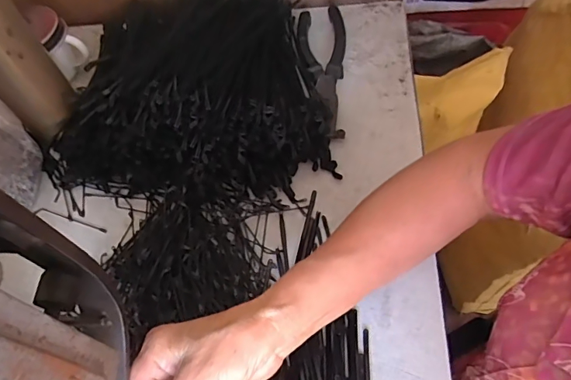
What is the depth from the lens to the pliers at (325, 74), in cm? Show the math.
Opposite edges: (332, 4), (332, 139)
True span across the line of sight ≈ 14.2 cm
Span in the image = 139 − 4 = 135 px
Focal length ≈ 450 px
Depth = focal length × true span ÷ span in the image = 450 × 14.2 ÷ 135 = 47.3 cm
